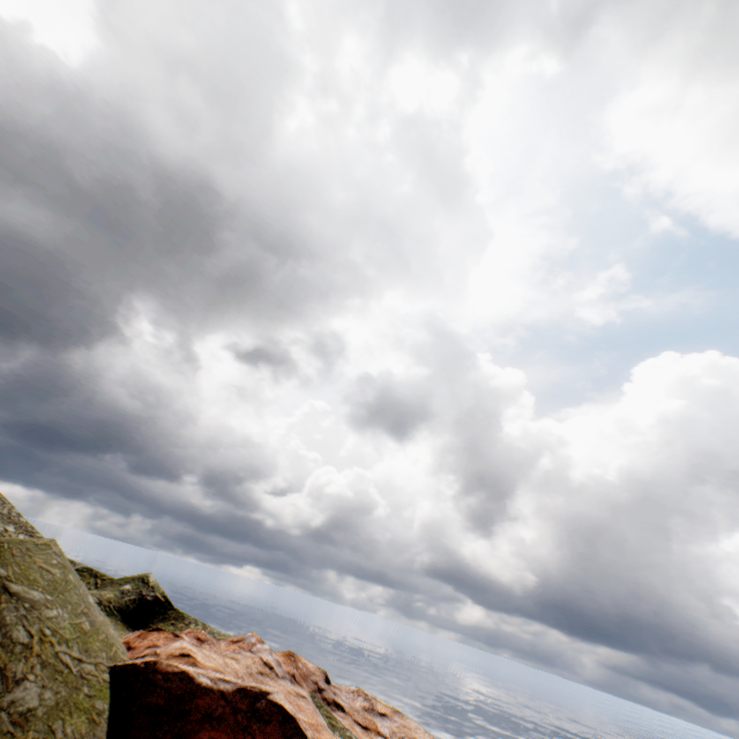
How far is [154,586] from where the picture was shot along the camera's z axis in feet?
135

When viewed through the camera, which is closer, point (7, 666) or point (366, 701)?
point (7, 666)

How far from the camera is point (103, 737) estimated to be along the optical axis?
61.1 ft

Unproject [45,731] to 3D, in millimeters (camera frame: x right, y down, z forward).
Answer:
(-14422, 16119, 16453)

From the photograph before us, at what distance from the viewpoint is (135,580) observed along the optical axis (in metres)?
40.8

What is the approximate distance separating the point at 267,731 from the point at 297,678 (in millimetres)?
16121

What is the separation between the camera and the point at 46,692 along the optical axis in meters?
17.6

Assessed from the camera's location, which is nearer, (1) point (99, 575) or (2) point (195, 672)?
(2) point (195, 672)

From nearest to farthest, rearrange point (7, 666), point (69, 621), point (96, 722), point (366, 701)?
point (7, 666) → point (96, 722) → point (69, 621) → point (366, 701)

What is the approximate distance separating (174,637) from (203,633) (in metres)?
3.32

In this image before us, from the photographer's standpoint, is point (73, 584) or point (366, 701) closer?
point (73, 584)

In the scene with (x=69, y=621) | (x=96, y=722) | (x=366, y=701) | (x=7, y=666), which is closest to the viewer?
(x=7, y=666)

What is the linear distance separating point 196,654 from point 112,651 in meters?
5.28

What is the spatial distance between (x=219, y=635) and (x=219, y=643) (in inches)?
351

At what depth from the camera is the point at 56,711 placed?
57.0ft

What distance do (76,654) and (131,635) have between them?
8.49 metres

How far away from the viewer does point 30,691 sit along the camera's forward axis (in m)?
17.0

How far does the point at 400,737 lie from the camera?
1494 inches

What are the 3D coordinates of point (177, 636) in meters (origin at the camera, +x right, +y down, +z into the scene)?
(-14.33, 19.93, 27.55)

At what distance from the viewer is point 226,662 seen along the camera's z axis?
2834 centimetres

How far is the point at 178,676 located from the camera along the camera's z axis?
22.1 meters

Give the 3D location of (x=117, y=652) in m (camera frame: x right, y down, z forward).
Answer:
(-15.81, 17.77, 23.16)

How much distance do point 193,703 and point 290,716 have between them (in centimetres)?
567
